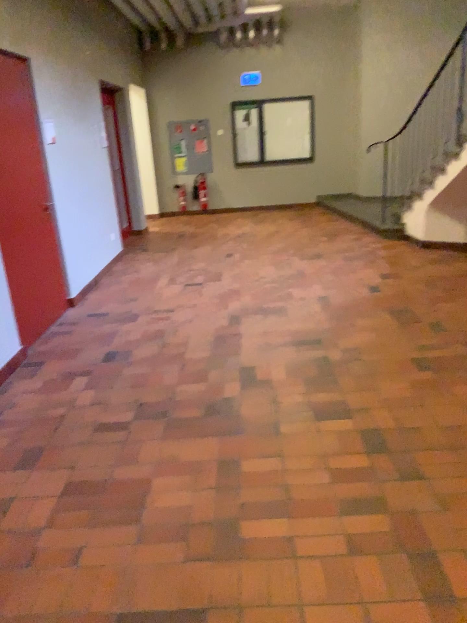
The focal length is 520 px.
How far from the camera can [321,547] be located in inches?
75.8

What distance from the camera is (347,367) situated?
3357 mm

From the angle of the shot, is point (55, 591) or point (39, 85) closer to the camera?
point (55, 591)

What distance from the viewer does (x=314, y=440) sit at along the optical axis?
8.54 feet

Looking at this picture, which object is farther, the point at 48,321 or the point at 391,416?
the point at 48,321

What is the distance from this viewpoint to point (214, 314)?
4.50 m

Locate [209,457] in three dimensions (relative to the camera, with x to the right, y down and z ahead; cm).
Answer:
(-11, 74, 252)

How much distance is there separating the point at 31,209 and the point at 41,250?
35 cm

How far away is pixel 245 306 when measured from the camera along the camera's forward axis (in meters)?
4.63

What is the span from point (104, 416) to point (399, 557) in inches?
68.7

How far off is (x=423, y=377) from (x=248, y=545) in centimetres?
171

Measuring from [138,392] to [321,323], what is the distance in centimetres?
162

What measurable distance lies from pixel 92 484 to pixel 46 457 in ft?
1.23

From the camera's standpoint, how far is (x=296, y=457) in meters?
2.47

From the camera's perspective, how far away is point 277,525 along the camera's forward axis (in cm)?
205

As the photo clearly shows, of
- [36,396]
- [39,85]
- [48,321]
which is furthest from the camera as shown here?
[39,85]

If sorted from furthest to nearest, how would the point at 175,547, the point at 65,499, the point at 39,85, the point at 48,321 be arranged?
the point at 39,85 → the point at 48,321 → the point at 65,499 → the point at 175,547

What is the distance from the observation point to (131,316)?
4566mm

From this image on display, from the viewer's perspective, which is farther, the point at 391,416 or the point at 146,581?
the point at 391,416

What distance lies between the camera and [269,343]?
3814mm

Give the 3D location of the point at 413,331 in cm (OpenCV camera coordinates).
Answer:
(136, 20, 387)

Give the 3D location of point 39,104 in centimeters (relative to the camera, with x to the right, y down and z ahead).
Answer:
(-177, -183, 472)

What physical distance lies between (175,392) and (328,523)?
141 cm
